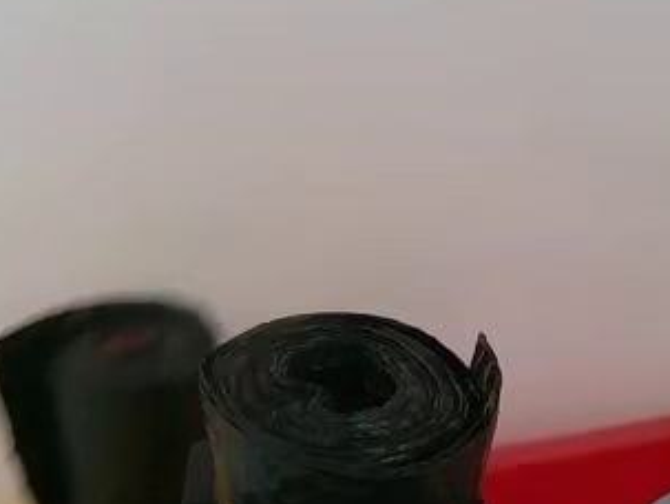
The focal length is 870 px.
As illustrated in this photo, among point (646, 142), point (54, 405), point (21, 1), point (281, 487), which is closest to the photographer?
point (281, 487)

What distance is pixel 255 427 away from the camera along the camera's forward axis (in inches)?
5.10

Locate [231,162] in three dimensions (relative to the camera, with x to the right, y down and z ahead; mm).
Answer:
(-38, -32, 321)

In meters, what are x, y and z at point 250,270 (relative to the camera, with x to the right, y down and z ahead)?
(-0.032, 0.008, 0.337)

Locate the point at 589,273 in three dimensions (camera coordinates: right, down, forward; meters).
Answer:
(0.112, 0.010, 0.390)

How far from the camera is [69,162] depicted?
302 millimetres

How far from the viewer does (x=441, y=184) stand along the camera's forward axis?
0.352 meters

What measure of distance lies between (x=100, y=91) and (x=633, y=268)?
0.242 meters

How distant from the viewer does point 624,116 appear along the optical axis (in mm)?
368

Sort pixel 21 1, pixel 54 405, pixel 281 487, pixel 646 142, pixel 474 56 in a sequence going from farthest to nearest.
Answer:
pixel 646 142, pixel 474 56, pixel 21 1, pixel 54 405, pixel 281 487

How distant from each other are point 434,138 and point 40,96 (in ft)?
0.477

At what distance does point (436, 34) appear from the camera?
330mm

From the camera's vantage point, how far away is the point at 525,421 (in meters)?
0.401

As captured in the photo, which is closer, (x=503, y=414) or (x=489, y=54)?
(x=489, y=54)

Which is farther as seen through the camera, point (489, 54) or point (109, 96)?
point (489, 54)

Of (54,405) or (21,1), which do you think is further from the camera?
(21,1)

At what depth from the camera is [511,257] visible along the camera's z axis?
0.374m

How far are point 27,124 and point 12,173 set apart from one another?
17 millimetres

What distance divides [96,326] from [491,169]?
0.193 metres

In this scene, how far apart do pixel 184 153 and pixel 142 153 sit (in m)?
0.015

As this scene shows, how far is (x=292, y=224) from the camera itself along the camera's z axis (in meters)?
0.337

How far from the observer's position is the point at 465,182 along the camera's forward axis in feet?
1.164

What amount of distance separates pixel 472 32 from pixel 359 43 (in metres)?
0.044
